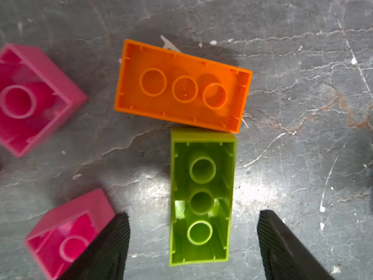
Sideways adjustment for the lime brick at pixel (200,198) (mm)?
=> Right by 3 mm.
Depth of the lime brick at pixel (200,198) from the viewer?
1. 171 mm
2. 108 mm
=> 2. 108 mm
